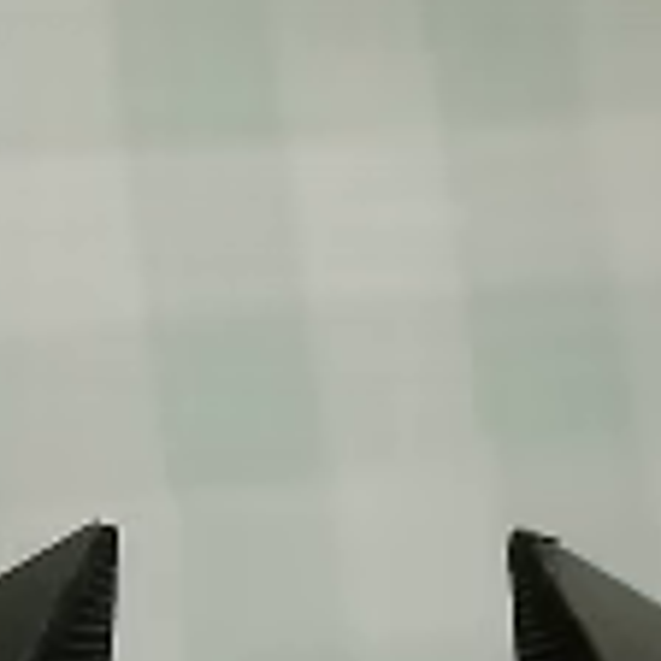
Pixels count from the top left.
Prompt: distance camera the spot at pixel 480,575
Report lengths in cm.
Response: 33.4

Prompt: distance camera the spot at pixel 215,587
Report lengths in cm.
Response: 32.3

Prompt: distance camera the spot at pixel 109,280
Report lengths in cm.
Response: 33.1

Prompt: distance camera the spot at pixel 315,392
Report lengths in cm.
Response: 33.5

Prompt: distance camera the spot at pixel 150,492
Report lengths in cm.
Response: 32.4

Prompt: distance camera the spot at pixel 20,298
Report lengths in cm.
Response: 32.7

